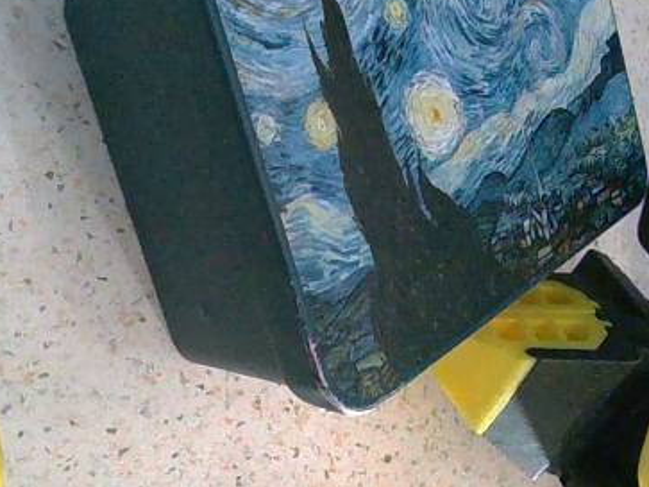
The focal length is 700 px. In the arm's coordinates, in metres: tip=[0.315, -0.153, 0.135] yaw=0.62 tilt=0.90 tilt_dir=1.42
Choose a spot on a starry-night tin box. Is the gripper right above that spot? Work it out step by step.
Starry-night tin box: pixel (354, 72)
Going straight down, the gripper lands at: (19, 356)
Error right in the picture ≈ 0.051 m
Error up in the picture ≈ 0.072 m
Picture right, in the arm's axes = (cos(yaw), sin(yaw)) = (cos(0.62), sin(0.62)) = (0.814, 0.581)
Picture up, in the arm's axes = (-sin(yaw), cos(yaw)) = (-0.581, 0.814)
Move = error right × picture right + error up × picture up = 0.051 × (0.814, 0.581) + 0.072 × (-0.581, 0.814) = (0.000, 0.088) m
New position = tip + move = (0.315, -0.153) + (0.000, 0.088) = (0.315, -0.065) m
Distance to move = √(0.000² + 0.088²) = 0.088 m
Lined up (within 0.02 m)? 0.088 ≥ 0.02, so no
